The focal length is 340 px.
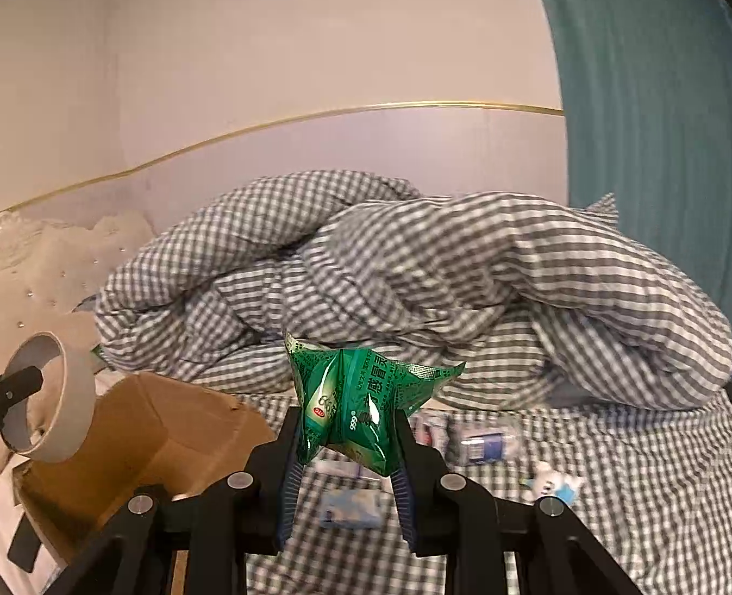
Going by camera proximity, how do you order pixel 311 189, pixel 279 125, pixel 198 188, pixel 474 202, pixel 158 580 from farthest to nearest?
pixel 198 188, pixel 279 125, pixel 311 189, pixel 474 202, pixel 158 580

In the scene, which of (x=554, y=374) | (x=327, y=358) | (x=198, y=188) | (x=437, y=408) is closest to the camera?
(x=327, y=358)

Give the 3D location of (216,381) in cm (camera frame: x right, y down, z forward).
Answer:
(-28.1, 15.5, 57.3)

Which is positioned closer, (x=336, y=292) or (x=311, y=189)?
(x=336, y=292)

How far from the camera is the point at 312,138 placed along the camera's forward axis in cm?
124.9

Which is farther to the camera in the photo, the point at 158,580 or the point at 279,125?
the point at 279,125

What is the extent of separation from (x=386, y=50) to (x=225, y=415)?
133.7cm

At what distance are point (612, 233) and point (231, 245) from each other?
21.83 inches

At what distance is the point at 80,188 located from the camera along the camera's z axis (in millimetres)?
1107

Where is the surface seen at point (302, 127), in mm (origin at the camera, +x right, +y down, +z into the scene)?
(-247, -702, 1233)

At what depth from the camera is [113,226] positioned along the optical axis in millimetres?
1271

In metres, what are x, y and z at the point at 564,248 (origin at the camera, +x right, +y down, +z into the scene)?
(0.236, -0.063, 0.347)

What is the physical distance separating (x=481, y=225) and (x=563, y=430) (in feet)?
1.064

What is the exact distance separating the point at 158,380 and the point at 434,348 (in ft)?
1.399

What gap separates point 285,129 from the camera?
124.5 cm

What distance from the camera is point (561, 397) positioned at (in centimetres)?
47.2

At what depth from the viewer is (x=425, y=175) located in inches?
48.97

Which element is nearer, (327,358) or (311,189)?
(327,358)

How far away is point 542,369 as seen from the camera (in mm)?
475

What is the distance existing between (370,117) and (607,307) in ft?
3.755

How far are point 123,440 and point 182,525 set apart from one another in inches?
19.36

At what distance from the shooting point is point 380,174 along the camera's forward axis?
4.169 ft

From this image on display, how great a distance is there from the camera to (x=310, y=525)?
340 mm
